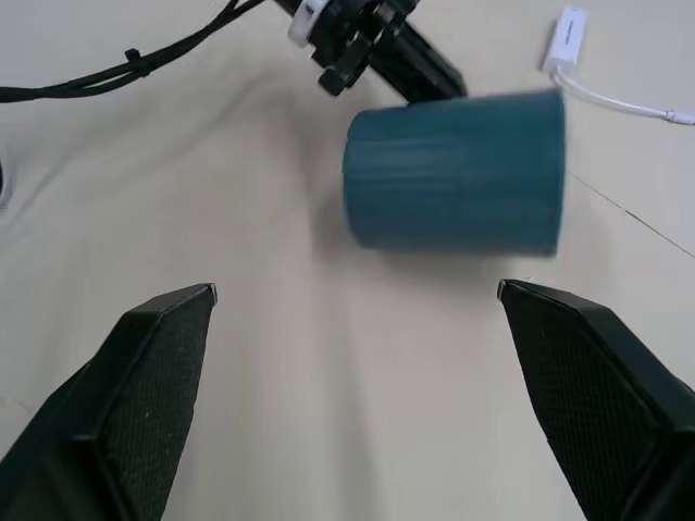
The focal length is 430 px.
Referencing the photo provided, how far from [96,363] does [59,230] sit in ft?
0.800

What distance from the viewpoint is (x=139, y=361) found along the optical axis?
6.4 cm

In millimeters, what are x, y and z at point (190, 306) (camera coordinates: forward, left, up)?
(86, 31, -9)

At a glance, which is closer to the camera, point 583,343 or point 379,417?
point 583,343

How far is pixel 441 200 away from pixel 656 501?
0.139m

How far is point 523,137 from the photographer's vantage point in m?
0.173

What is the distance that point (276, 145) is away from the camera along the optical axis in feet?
0.948

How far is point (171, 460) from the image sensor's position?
73 millimetres

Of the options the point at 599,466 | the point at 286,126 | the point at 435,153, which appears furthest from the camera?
the point at 286,126

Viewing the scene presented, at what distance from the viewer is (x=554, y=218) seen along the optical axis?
0.173 m

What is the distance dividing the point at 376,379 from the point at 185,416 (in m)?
0.140

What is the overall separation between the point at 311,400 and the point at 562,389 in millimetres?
147

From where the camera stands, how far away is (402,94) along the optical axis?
23.9 cm

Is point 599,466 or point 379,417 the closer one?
point 599,466

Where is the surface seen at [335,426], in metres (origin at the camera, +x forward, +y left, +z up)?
(0.199, 0.006, -0.077)

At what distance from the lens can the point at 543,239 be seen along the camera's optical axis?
180 mm

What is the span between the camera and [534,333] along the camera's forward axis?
8.7 cm

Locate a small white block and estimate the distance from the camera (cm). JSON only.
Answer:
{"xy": [565, 39], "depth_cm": 34.8}
